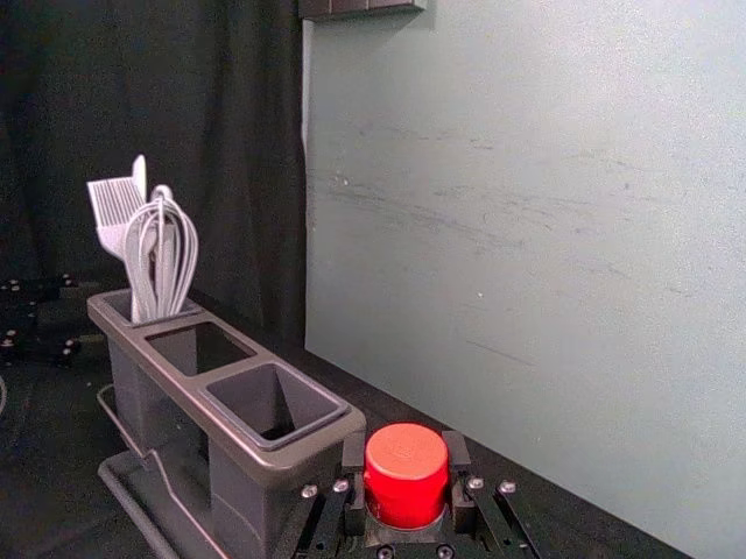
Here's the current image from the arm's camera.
Could you tell me the width of the red cap located at x=405, y=475? 2.5 cm
